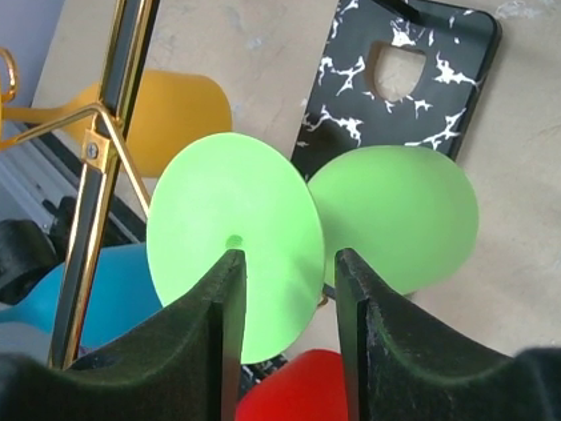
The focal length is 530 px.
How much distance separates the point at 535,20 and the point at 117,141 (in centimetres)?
32.5

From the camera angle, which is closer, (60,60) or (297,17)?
(297,17)

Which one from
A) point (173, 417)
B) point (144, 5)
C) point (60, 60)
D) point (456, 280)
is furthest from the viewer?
point (60, 60)

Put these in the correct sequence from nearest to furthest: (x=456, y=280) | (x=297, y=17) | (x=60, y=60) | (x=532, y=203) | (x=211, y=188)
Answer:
(x=211, y=188), (x=532, y=203), (x=456, y=280), (x=297, y=17), (x=60, y=60)

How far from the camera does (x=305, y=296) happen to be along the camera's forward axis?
15.5 centimetres

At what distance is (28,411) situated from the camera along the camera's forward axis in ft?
0.12

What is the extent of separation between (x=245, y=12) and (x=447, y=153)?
0.855 feet

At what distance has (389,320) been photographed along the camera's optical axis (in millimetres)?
91

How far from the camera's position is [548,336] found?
1.271 ft

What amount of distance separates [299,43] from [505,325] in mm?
309

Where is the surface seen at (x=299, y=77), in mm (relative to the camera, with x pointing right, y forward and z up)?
(18, 499, 127)

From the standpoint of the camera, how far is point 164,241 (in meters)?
0.19

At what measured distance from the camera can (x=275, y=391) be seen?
313 mm

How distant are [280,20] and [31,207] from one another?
47.3 cm

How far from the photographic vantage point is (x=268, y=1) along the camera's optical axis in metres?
0.51

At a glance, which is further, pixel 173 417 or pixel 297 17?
pixel 297 17

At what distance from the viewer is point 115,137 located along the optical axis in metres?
0.22

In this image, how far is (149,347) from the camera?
3.15 inches

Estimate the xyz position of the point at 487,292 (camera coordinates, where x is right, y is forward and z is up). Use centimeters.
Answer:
(16.4, 41.1, -6.5)

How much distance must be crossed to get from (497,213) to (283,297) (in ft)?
0.97

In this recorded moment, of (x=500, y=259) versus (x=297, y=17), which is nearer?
(x=500, y=259)

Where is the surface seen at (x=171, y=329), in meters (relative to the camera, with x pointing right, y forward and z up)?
(-0.018, 0.088, -0.020)

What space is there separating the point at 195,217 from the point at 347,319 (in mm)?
83
